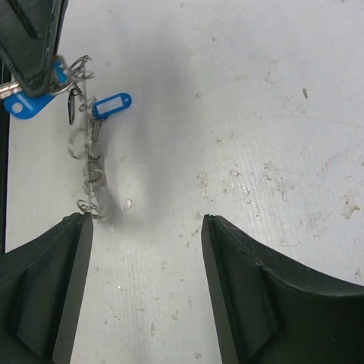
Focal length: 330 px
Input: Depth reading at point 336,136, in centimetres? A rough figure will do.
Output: 33
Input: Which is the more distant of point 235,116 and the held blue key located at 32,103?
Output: point 235,116
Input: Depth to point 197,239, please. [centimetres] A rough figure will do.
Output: 32
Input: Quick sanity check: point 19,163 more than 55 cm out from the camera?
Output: no
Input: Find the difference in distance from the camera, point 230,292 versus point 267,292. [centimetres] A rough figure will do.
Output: 3
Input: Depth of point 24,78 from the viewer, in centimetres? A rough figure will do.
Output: 19
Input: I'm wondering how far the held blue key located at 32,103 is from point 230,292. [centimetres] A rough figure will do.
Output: 17
